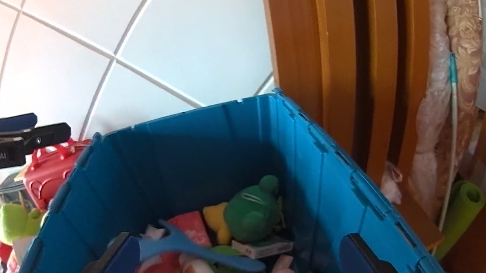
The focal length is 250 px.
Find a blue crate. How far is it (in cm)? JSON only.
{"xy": [136, 176], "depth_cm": 52.9}
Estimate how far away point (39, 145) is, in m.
0.150
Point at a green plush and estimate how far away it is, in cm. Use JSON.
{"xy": [252, 214], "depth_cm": 44.1}
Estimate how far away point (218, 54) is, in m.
0.637
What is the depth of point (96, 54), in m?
0.575
